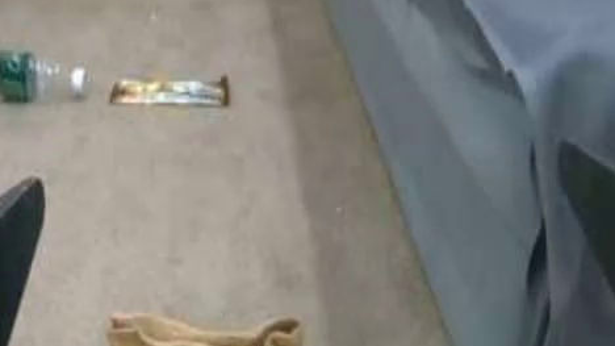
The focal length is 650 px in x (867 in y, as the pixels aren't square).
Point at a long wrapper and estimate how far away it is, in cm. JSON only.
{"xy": [128, 91], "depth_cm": 114.7}
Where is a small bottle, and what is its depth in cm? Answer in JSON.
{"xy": [17, 78], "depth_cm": 108.9}
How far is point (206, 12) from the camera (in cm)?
147.3
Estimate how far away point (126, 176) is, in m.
0.928
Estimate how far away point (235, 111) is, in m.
1.094
